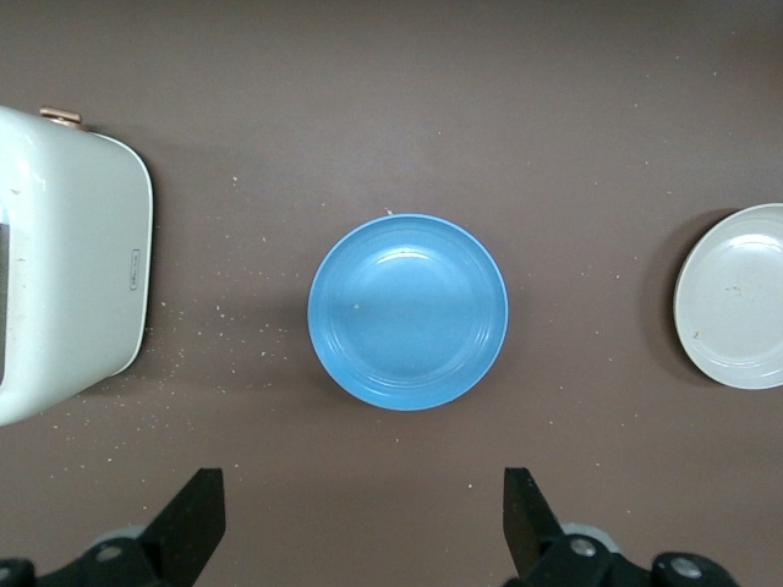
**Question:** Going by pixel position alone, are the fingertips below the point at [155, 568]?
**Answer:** No

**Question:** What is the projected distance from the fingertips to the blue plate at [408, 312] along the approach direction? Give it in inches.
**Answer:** About 12.8 in

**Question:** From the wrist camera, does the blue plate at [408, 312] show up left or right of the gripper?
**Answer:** Right

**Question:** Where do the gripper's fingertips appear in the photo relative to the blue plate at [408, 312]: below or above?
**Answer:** Below

